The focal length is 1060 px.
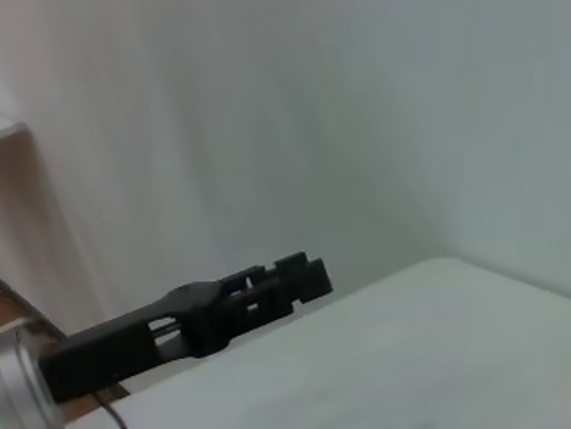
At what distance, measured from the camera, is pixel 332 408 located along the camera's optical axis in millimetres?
714

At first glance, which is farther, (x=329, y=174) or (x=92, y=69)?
(x=92, y=69)

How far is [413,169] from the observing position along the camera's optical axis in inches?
35.77

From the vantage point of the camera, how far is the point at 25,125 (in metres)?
1.961

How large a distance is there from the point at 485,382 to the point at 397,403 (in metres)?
0.060

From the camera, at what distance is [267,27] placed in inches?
40.78

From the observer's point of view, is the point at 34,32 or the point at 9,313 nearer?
the point at 34,32

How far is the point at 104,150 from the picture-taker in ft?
5.325

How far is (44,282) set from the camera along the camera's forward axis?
2358 millimetres

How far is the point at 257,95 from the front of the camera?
1.112 meters

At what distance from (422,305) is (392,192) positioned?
150mm

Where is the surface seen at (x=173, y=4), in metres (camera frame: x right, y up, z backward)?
(-0.123, 0.232, -1.208)

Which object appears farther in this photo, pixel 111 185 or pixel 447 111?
pixel 111 185

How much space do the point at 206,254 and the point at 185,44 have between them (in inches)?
12.55

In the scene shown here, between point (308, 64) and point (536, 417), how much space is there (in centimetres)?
46.3

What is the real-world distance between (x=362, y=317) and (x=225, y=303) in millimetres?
345

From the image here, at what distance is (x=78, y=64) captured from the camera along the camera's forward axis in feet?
5.161

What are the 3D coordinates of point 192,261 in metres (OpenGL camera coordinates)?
(-0.128, -0.065, -1.482)

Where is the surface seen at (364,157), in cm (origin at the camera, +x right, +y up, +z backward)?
(7.2, 5.2, -97.1)

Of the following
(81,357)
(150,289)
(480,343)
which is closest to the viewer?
(81,357)

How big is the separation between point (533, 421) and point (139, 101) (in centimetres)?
89.4

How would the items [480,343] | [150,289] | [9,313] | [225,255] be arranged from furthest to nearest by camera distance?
[9,313]
[150,289]
[225,255]
[480,343]

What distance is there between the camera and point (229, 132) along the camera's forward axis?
3.965 ft
